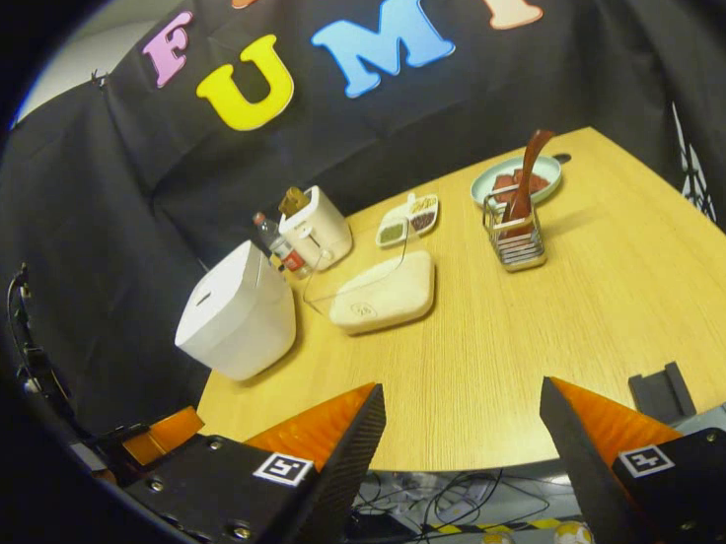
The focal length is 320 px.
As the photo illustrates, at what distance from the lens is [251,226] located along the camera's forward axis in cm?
115.7

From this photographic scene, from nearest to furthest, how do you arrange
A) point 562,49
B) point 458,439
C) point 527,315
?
1. point 458,439
2. point 527,315
3. point 562,49

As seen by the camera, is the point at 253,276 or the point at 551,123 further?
the point at 551,123

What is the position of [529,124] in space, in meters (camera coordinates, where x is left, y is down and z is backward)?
(-0.455, -0.494, -0.737)

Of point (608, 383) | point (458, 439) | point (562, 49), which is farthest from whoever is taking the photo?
point (562, 49)

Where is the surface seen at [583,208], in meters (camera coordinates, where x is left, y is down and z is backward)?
(-0.360, -0.121, -0.424)

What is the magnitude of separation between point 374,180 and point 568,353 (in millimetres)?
829

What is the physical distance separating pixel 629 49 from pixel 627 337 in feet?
2.915

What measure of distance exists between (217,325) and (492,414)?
0.463 meters

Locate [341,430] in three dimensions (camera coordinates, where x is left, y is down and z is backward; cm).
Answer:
(1.3, 7.0, -11.1)

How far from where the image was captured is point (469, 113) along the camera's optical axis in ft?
2.541

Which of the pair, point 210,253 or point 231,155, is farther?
point 210,253

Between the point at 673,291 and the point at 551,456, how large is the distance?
0.260 metres

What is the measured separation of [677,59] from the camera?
11.11 inches

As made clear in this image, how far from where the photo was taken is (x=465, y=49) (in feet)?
2.127

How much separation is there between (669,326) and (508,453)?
0.784 feet

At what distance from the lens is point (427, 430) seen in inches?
13.42

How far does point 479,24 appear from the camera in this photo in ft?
1.898

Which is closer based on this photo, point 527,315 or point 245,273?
point 527,315

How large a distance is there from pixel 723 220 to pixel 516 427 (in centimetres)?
87.2

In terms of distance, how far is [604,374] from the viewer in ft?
0.802

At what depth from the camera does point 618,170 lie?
422 mm

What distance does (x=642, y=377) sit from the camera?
0.205m
